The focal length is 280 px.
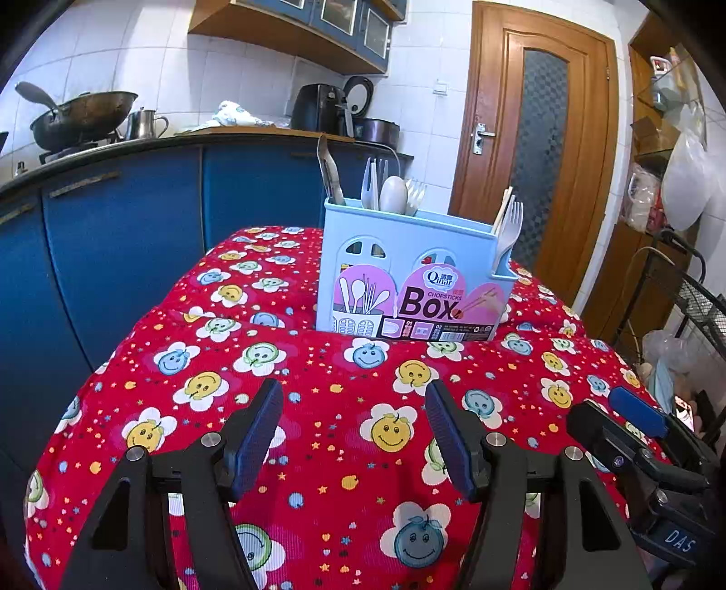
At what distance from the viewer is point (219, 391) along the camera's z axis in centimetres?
17.4

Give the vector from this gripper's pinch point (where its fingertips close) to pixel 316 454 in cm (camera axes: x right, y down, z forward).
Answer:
(-2.3, 4.9, 1.7)

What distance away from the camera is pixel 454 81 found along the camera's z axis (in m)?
1.080

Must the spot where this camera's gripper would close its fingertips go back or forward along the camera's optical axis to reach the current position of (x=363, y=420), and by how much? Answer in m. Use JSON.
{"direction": "forward", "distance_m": 0.042}

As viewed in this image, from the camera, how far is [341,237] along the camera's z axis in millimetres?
212

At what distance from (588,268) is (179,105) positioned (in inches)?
81.44

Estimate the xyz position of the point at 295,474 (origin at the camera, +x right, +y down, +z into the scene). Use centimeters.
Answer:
(-3.4, 9.0, 13.3)

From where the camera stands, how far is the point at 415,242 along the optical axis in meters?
0.211

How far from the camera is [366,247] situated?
21.4 cm

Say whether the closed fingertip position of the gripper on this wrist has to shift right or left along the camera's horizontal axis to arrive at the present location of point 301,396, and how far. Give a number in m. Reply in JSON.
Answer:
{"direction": "left", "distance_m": 0.037}

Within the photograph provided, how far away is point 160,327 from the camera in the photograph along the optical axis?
0.704 feet

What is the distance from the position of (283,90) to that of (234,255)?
1260 millimetres

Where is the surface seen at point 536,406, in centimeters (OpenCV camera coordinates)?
(14.6, 7.8, 18.5)

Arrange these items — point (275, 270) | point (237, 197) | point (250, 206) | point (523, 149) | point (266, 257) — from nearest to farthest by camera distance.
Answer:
1. point (275, 270)
2. point (266, 257)
3. point (237, 197)
4. point (250, 206)
5. point (523, 149)

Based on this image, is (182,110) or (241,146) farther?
(182,110)

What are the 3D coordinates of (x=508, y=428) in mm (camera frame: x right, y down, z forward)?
(110, 85, 168)

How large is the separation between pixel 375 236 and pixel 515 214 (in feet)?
0.531

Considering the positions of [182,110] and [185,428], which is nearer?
[185,428]

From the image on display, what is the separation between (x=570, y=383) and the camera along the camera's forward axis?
0.683 feet

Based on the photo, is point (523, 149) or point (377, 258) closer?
point (377, 258)

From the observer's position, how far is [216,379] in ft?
0.599

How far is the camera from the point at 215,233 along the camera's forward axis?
2.026 feet

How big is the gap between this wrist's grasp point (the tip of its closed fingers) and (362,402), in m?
0.062

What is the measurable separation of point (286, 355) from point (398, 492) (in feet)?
0.435

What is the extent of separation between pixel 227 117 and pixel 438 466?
839mm

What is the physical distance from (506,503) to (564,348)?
0.291 m

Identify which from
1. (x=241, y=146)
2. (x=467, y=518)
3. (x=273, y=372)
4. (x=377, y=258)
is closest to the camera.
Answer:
(x=467, y=518)
